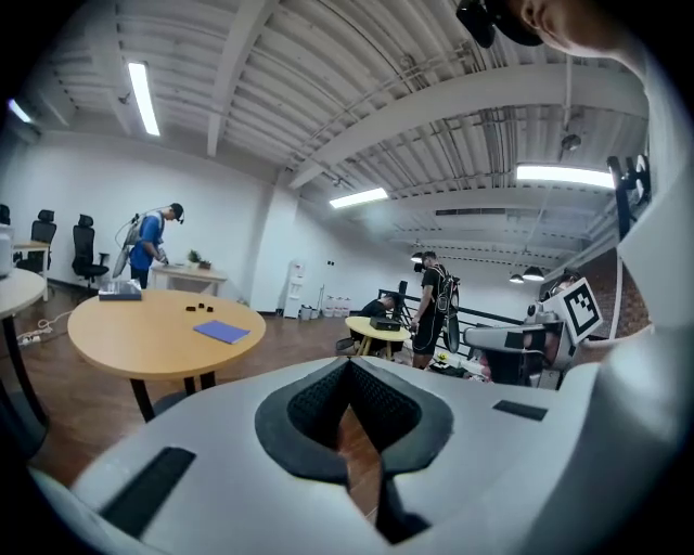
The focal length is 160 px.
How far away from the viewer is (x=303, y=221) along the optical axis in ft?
11.664

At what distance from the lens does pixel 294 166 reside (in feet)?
9.050

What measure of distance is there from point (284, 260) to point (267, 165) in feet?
6.534

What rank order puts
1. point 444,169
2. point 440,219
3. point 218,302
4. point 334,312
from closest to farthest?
point 218,302 < point 444,169 < point 440,219 < point 334,312

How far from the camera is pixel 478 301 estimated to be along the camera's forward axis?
4830mm

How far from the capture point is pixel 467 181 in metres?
2.119

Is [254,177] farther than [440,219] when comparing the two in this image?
No

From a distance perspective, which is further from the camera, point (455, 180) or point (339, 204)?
point (339, 204)

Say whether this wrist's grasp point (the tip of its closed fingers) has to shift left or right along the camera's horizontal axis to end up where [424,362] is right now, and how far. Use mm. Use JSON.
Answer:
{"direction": "right", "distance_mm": 917}

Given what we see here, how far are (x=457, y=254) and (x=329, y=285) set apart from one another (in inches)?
188.09

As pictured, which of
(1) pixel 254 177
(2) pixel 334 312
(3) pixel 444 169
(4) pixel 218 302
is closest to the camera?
(4) pixel 218 302

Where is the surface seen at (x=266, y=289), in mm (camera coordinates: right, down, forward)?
(-1628, 240, 3061)

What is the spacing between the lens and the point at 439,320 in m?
1.693

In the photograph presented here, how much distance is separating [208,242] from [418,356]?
3.679 meters

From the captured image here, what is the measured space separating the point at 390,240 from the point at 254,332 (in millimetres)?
5297

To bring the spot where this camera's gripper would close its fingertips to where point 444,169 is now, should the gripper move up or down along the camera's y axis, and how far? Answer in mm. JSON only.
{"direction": "up", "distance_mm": 1744}

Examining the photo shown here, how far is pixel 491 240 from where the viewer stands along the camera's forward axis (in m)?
3.232

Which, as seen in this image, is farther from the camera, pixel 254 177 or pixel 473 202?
pixel 254 177

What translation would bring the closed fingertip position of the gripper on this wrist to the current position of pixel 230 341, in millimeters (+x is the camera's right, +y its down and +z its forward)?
(-471, 199, 431)

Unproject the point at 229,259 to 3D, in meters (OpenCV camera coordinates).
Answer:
(-2.198, -0.341, 2.645)

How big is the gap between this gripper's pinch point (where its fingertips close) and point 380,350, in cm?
226.1

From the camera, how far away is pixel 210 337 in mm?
524

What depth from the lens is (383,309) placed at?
209.4 cm

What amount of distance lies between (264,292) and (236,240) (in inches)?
44.39

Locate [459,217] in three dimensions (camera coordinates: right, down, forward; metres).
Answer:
(2.214, -1.211, 2.794)

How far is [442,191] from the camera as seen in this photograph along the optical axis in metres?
2.609

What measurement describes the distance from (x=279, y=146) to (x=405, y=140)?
201.0 cm
